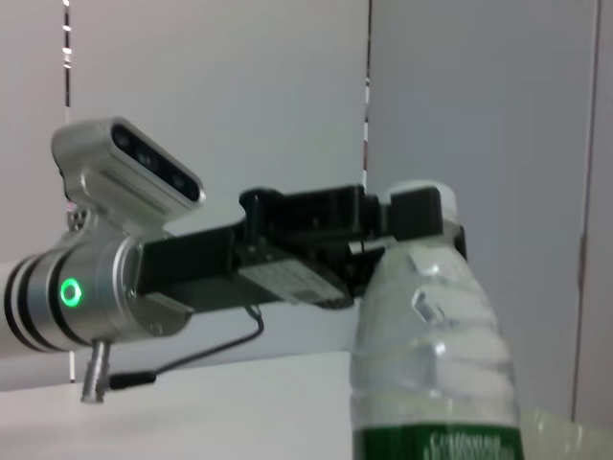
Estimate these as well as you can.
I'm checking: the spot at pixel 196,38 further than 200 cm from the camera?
Nope
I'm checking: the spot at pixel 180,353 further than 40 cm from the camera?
Yep
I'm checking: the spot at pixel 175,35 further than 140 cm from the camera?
Nope
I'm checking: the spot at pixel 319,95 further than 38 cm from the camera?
Yep
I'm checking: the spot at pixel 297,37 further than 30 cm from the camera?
Yep
